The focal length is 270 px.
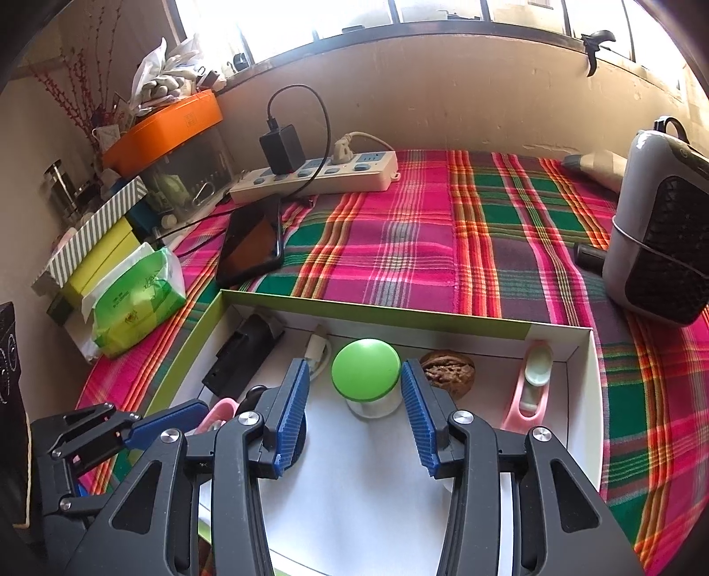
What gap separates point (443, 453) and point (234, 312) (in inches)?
7.05

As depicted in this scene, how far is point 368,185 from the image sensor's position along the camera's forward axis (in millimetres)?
301

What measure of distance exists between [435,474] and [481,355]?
0.310 feet

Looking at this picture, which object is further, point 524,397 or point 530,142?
point 530,142

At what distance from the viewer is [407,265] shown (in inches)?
8.30

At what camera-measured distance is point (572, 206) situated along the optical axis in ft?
0.715

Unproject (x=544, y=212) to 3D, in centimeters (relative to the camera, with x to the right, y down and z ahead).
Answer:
(19.7, -8.7, 22.0)

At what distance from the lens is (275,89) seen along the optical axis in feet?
1.229

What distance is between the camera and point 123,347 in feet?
0.710

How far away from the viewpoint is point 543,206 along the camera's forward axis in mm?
227

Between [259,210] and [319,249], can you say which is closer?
[319,249]

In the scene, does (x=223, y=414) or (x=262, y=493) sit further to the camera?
(x=223, y=414)

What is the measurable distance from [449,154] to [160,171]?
480 mm

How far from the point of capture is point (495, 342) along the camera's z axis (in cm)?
13.1

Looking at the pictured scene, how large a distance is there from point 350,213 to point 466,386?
0.704ft

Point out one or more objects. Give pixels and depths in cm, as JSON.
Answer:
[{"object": "green lid", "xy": [365, 367], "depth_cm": 12.5}, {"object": "walnut", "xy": [448, 375], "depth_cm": 12.0}]

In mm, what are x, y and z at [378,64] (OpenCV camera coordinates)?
(40, -363, 308)

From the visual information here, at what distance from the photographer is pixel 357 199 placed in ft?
0.978
